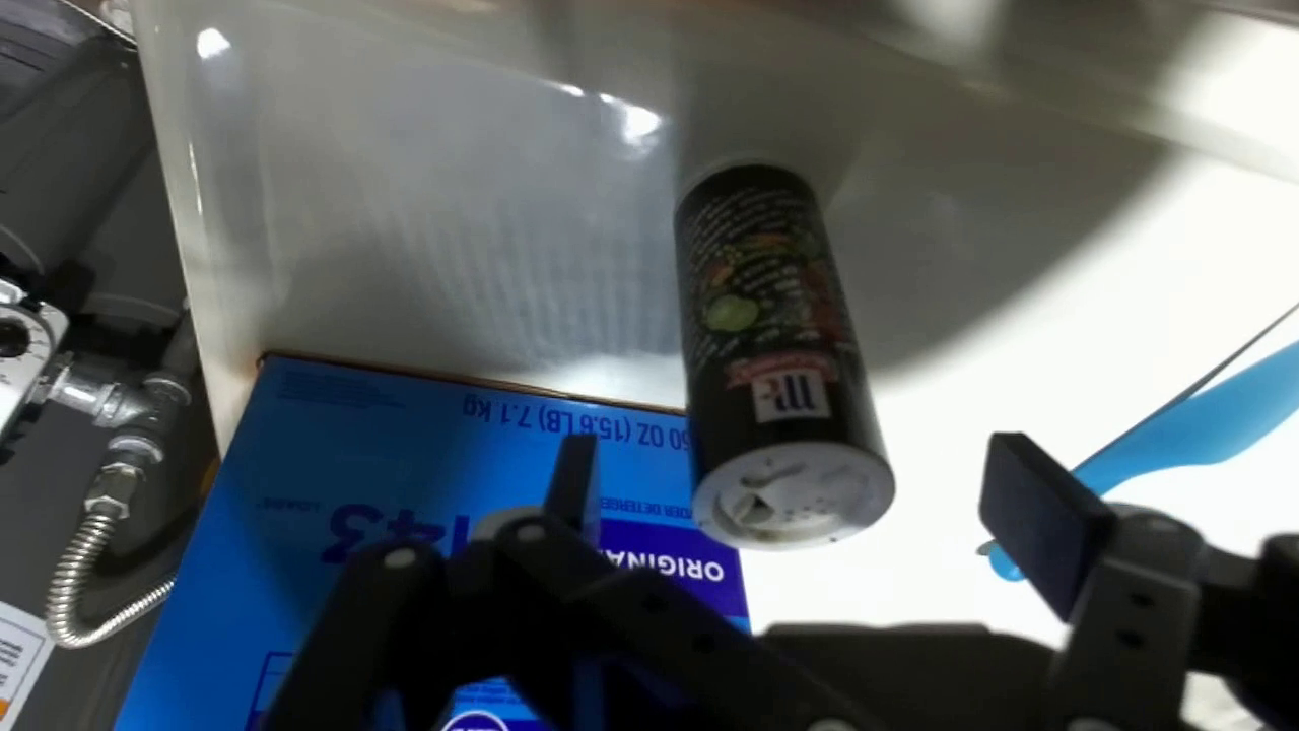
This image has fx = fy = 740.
How wide must the gripper open to fit around the can, in centimeters? Digits only.
3.7
Which of the can and the white washing machine is at the greater distance from the camera?
white washing machine
how far is it the white washing machine located at (406, 235) to the can located at (776, 315)
(Unit: centimeters) Digits only.
11.1
